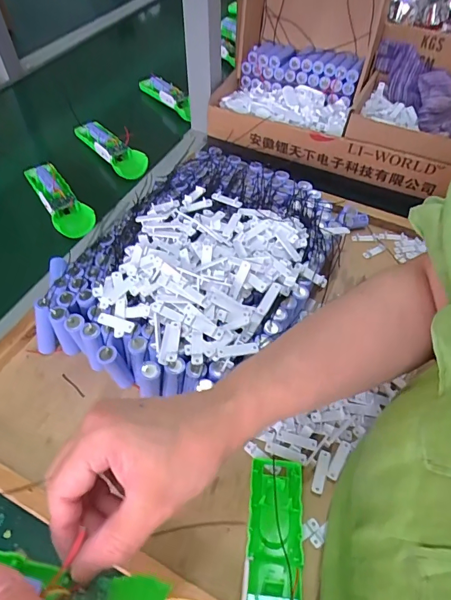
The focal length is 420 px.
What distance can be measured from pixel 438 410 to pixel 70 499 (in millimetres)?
208

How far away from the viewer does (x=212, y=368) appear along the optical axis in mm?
366

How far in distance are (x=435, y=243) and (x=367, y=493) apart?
17.1 centimetres

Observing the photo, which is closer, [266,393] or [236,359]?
[266,393]

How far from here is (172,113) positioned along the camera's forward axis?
0.799 meters

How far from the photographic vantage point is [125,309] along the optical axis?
15.16 inches

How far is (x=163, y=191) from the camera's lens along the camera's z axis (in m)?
0.518

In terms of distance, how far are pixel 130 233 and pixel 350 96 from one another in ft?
1.430

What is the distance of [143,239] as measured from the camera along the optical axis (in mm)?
452

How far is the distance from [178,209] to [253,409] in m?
0.295

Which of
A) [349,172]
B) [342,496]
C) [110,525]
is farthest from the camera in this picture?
[349,172]

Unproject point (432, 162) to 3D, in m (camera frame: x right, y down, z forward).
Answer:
(0.274, -0.182, 0.553)

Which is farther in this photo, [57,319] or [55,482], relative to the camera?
[57,319]

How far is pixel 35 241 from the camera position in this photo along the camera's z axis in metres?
1.141

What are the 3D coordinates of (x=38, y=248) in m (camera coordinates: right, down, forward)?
(-0.511, -0.142, 1.147)

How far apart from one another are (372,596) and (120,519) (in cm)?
14.5

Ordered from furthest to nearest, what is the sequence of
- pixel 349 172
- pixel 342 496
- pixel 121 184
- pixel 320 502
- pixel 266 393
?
pixel 121 184
pixel 349 172
pixel 320 502
pixel 342 496
pixel 266 393

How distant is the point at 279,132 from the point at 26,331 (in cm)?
44.0

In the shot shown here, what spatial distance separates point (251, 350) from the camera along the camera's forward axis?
368 mm

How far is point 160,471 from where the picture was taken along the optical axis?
0.220 m

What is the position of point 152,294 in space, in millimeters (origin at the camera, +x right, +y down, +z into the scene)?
(-70, -5, 399)

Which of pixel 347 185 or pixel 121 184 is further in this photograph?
pixel 121 184

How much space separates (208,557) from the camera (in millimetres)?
329
